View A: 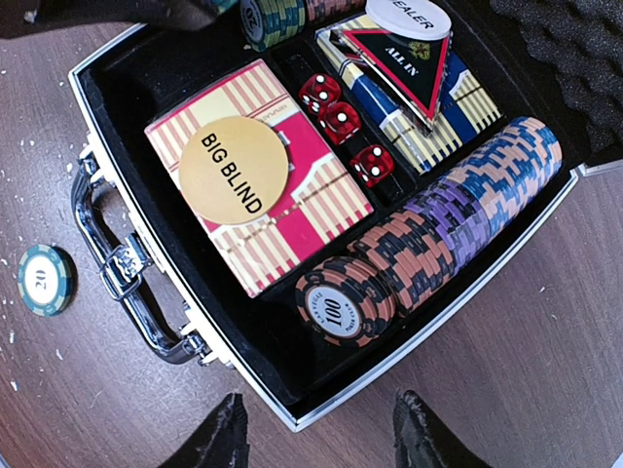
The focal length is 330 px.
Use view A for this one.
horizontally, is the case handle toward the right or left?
Left.
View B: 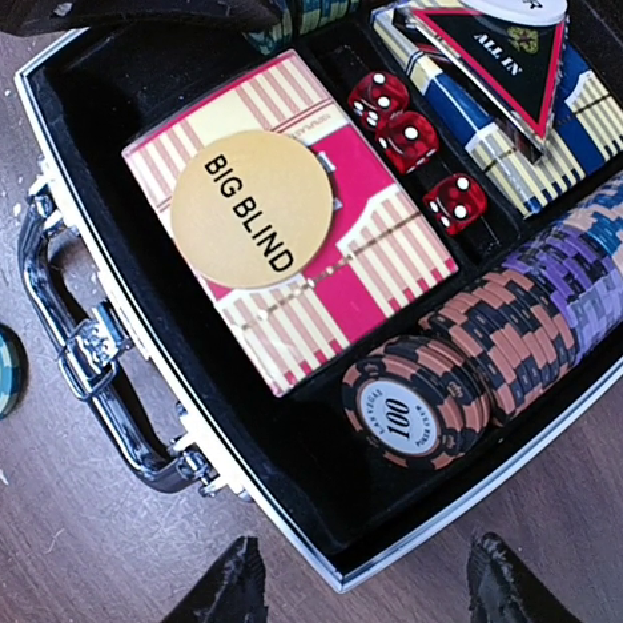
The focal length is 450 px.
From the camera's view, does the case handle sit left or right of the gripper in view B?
Left.
